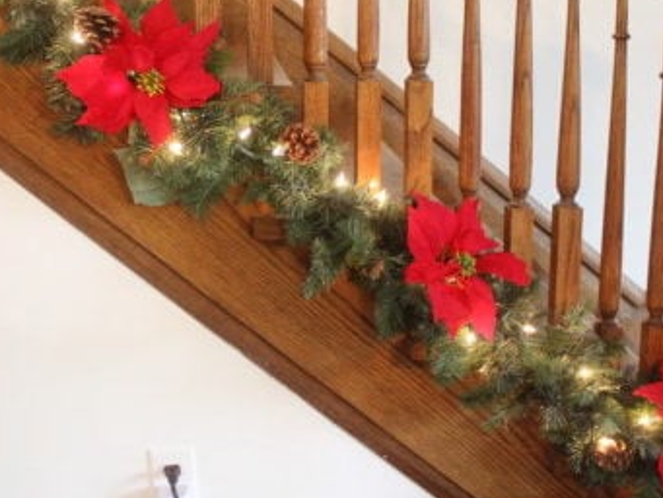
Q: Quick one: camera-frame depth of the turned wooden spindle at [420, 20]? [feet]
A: 5.7 feet.
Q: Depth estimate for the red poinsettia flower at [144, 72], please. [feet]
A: 5.4 feet.
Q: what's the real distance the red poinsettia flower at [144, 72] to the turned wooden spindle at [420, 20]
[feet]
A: 1.2 feet.
